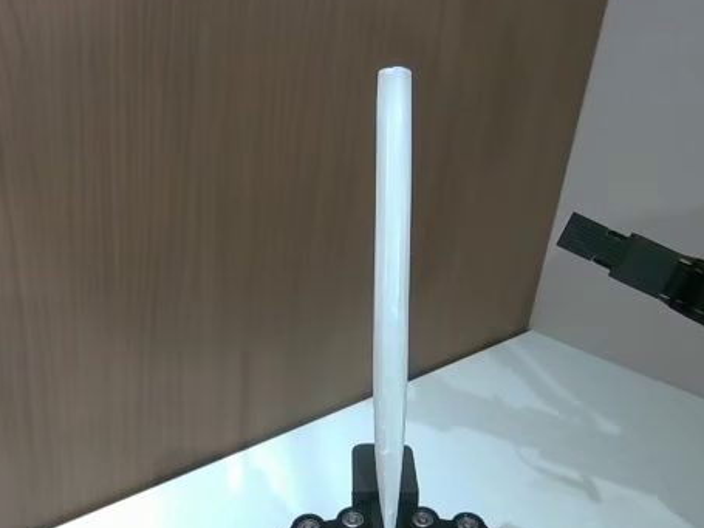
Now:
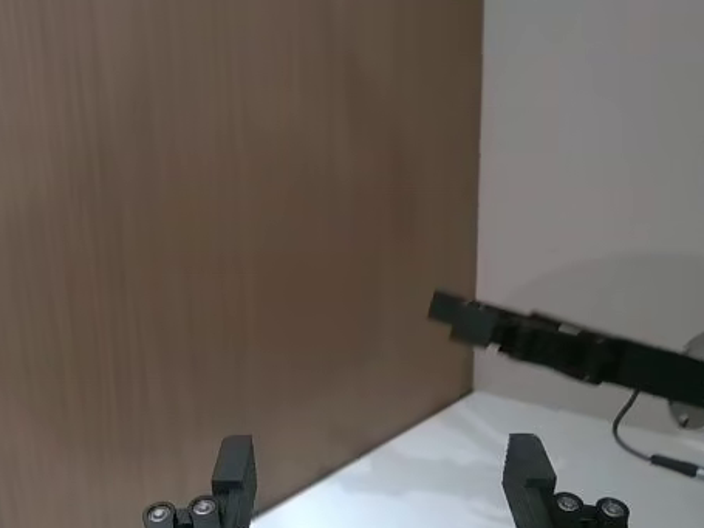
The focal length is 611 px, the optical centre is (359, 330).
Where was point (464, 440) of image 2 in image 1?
[517, 382]
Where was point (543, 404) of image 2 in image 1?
[603, 357]
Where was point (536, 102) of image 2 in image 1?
[676, 13]
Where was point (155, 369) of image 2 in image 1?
[212, 254]
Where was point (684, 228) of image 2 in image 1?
out of view
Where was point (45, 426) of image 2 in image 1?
[85, 300]
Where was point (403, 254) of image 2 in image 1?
[491, 169]
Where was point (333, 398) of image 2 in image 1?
hidden
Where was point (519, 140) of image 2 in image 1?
[644, 56]
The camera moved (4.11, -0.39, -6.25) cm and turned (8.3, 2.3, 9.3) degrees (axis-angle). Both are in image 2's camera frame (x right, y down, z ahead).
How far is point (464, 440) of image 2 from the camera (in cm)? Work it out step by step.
Match in image 1: (517, 382)
Lens distortion: small
Without the rotation = (517, 382) rotated by (-8.3, -2.3, -9.3) degrees = (508, 447)
Parallax in x = 508 - 464 = 44 px
Pixels from centre = 508 - 359 = 149 px
Depth = (focal length * move right - pixels from centre * move ahead) / parallax = (611 * 4.11 - 149 * (-6.25)) / 44 = (2511.21 - (-931.25)) / 44 = 3442.46 / 44 = 78.2 cm
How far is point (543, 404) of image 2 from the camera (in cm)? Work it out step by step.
Match in image 1: (603, 357)
Lens distortion: small
Without the rotation = (603, 357) rotated by (-8.3, -2.3, -9.3) degrees = (586, 407)
Parallax in x = 586 - 543 = 43 px
Pixels from centre = 586 - 359 = 227 px
Depth = (focal length * move right - pixels from centre * move ahead) / parallax = (611 * 4.11 - 227 * (-6.25)) / 43 = (2511.21 - (-1418.75)) / 43 = 3929.96 / 43 = 91.4 cm
